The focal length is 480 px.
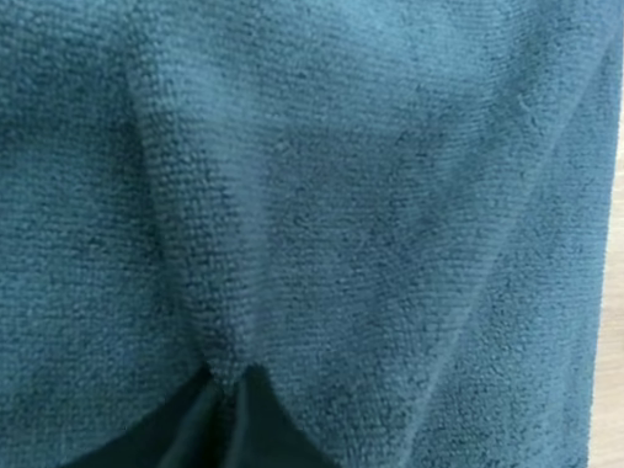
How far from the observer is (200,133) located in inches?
4.13

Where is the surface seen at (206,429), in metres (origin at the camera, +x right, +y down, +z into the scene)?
(-0.019, 0.035, 0.084)

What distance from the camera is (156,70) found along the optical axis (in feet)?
0.333

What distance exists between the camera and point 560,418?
0.561 feet

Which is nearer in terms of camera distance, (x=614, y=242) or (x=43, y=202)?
(x=43, y=202)

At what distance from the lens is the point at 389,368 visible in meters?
0.128

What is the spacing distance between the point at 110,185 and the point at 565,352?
0.512ft

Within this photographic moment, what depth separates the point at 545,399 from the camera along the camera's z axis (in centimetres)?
16.0

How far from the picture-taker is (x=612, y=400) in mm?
200

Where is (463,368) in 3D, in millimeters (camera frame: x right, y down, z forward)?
(46, 41, 145)

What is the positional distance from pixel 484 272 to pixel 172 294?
9.1 cm

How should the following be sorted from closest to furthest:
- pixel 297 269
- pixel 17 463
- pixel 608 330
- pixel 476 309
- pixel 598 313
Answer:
pixel 17 463
pixel 297 269
pixel 476 309
pixel 598 313
pixel 608 330

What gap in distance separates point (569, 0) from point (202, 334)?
15.2 centimetres

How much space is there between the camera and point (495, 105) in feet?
0.488

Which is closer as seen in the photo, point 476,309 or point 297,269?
point 297,269

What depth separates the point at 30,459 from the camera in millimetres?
95

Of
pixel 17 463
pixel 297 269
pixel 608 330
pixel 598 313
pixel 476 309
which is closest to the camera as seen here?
pixel 17 463

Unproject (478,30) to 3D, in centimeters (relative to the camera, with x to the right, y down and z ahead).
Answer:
(5.0, -6.1, 14.9)

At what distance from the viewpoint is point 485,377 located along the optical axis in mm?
147

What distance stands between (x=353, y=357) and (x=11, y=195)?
90 millimetres

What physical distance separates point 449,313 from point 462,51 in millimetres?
77

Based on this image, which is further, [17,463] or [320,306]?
[320,306]
